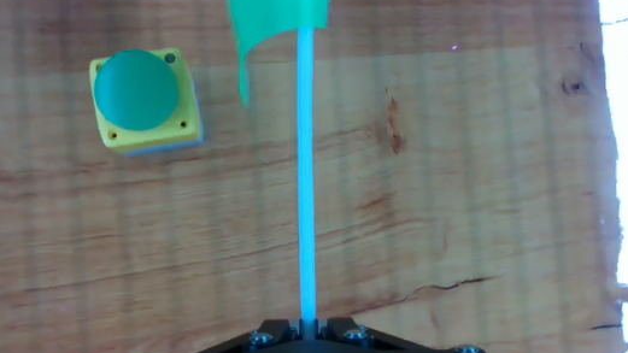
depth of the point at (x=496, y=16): 52 centimeters
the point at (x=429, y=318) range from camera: 50 centimeters
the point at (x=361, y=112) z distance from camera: 51 centimeters
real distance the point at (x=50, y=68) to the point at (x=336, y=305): 33 centimeters
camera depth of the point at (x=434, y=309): 50 centimeters
